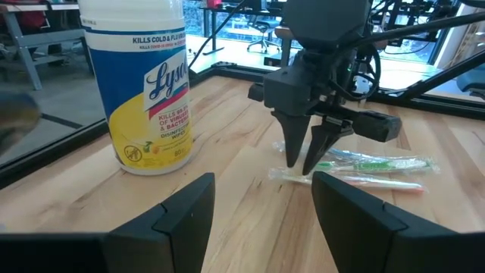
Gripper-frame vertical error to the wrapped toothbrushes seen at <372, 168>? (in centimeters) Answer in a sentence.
You'd move 11.0 cm down.
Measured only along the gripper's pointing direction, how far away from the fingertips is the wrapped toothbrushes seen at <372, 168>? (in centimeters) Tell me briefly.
23.0 cm from the fingertips.
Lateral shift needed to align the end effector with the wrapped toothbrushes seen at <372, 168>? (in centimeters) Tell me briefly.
Close to 18.0 cm right.
